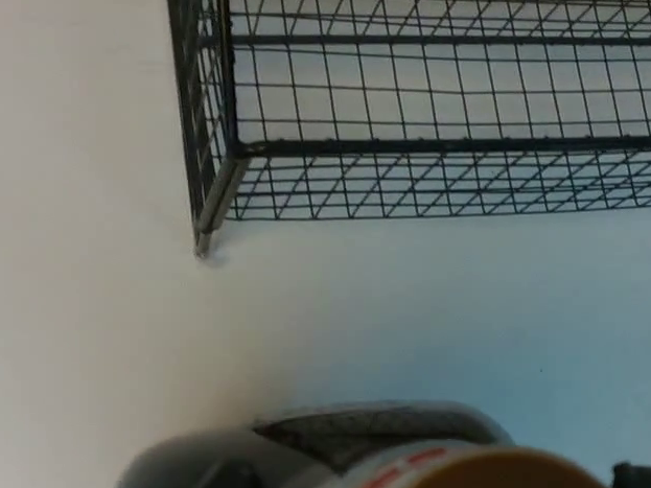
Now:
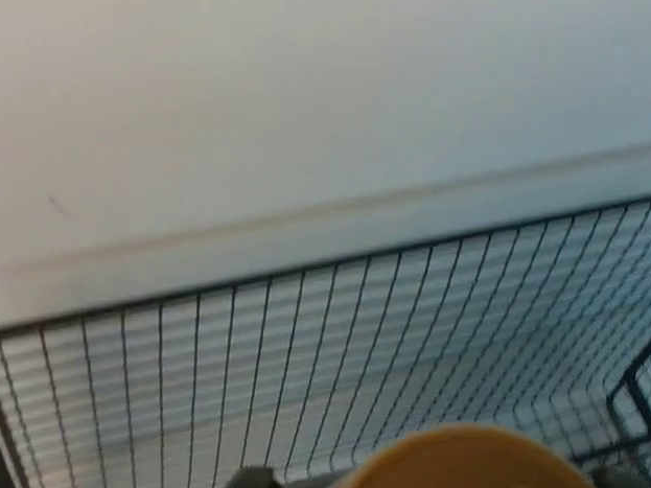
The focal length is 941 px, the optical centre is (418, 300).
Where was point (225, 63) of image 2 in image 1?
out of view
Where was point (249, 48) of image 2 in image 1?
out of view
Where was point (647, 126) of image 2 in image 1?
out of view
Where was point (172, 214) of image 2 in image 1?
out of view
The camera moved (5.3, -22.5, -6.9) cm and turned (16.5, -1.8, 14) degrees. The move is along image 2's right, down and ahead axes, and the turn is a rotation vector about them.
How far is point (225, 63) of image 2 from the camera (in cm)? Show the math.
In image 1: out of view, so can't triangulate
Estimated depth ~ 32.9 cm
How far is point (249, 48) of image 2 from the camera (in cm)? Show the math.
In image 1: out of view, so can't triangulate
Estimated depth ~ 32.8 cm
